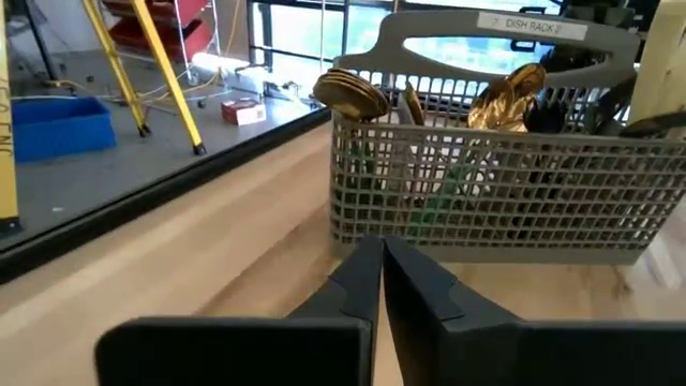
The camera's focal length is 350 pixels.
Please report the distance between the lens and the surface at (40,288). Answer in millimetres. 286
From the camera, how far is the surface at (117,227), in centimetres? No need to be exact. 36
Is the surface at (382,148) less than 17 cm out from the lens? No
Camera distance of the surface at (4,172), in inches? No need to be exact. 54
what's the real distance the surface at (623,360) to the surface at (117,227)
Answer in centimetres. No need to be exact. 42
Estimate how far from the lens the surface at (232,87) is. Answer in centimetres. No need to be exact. 355
